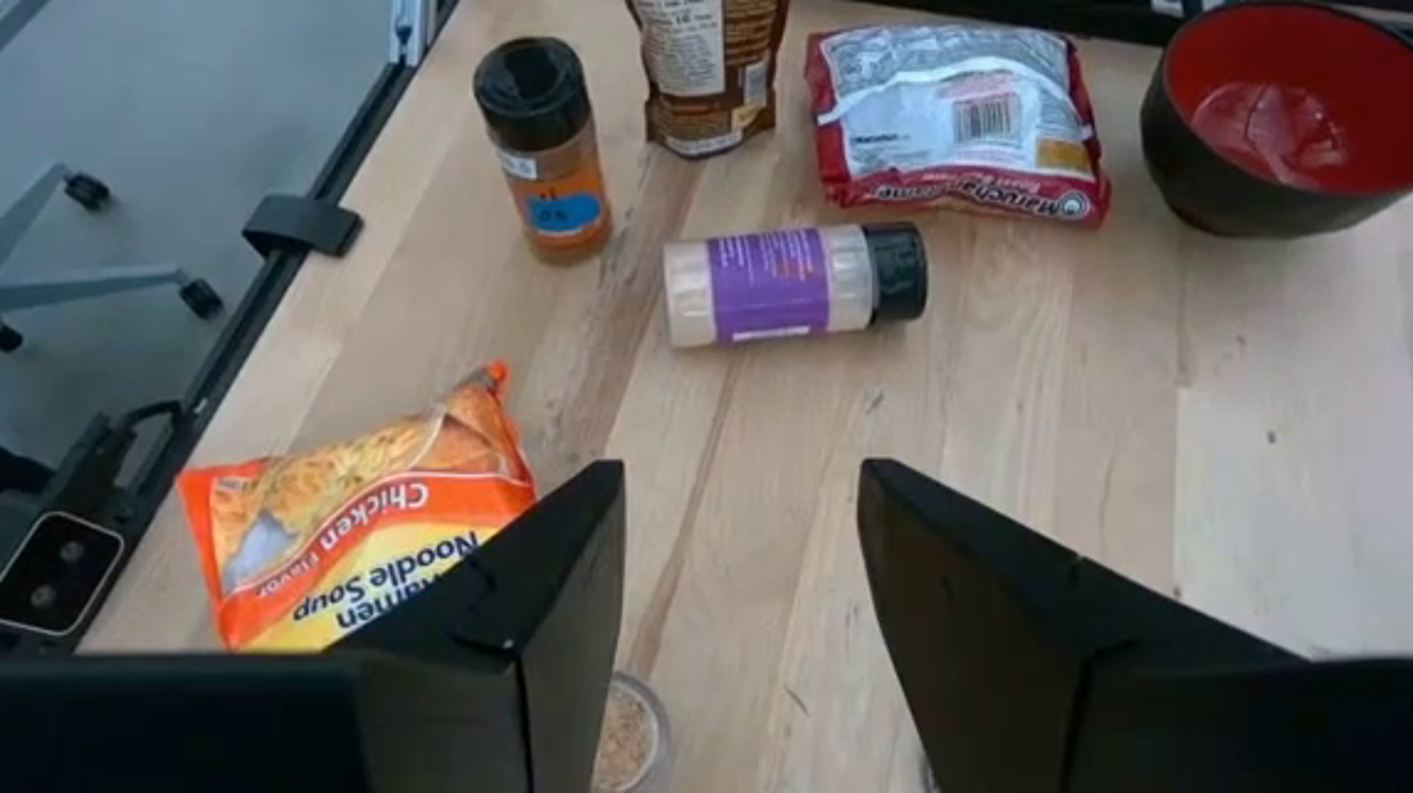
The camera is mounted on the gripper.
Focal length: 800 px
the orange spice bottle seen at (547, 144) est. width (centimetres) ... 4
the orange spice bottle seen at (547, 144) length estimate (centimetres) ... 10
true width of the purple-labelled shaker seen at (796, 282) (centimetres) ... 5
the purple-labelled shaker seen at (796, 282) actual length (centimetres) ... 11
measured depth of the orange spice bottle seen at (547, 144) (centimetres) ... 33
